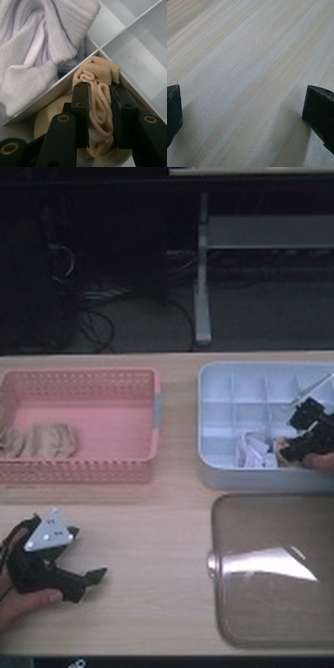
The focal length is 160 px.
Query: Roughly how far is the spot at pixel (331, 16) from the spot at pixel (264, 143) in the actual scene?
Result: 0.141 m
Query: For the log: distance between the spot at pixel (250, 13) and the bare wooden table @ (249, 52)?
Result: 0.048 m
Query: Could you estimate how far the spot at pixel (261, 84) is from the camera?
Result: 0.118 m
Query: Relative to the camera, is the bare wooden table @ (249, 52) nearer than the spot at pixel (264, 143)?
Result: nope
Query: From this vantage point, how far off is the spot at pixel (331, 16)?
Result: 0.164 m
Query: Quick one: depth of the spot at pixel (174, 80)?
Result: 0.110 m
